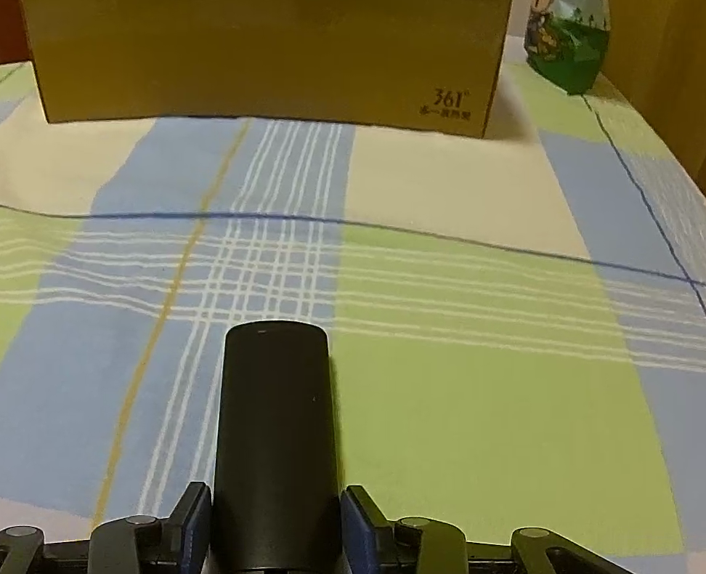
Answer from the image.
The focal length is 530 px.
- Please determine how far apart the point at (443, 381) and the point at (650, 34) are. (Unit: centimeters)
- 68.3 cm.
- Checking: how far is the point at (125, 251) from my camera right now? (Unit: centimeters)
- 26.1 cm.
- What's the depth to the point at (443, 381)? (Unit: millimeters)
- 219 mm.
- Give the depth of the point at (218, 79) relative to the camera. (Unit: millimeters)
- 355 mm.
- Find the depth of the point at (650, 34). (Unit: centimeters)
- 61.8 cm.
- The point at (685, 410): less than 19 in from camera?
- Yes.
